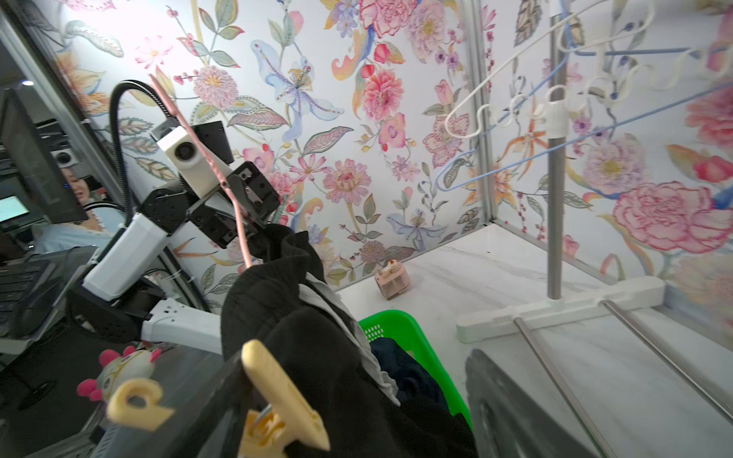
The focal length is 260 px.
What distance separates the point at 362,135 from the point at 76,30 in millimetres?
674

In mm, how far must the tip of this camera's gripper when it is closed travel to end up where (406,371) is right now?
392

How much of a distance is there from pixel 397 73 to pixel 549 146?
1.542 feet

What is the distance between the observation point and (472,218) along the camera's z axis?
3.096 ft

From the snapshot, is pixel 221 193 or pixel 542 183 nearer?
pixel 221 193

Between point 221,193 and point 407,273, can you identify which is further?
point 407,273

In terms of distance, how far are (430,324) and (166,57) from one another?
856 mm

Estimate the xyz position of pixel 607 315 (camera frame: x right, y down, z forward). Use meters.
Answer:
(0.486, 0.175, 0.498)

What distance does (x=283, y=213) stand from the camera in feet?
2.604

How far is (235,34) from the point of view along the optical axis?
617 mm

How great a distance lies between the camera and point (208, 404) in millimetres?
69

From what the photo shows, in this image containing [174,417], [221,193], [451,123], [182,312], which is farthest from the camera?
[451,123]

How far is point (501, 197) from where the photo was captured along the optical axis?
0.868 m

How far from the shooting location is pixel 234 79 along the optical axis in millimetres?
647

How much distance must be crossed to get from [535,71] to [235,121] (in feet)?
2.482

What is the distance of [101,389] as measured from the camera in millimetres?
692

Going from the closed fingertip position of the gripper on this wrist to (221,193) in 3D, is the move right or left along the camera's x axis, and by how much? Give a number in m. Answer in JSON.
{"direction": "left", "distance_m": 0.163}

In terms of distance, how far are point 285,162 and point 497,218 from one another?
2.454 ft

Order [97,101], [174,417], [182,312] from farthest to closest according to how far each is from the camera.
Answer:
[97,101], [182,312], [174,417]

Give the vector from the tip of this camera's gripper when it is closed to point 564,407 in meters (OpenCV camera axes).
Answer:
(0.322, 0.223, 0.306)

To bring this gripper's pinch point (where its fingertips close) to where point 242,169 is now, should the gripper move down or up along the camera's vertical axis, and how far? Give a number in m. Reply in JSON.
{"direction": "up", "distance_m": 0.112}

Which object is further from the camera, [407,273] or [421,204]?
[421,204]

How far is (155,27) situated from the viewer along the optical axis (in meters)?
0.579

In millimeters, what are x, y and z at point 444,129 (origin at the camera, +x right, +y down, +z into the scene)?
(274, -265, 808)

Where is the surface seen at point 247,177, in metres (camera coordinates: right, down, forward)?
(-0.145, -0.052, 0.337)

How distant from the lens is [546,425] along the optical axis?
2.41 inches

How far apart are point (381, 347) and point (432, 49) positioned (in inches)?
28.72
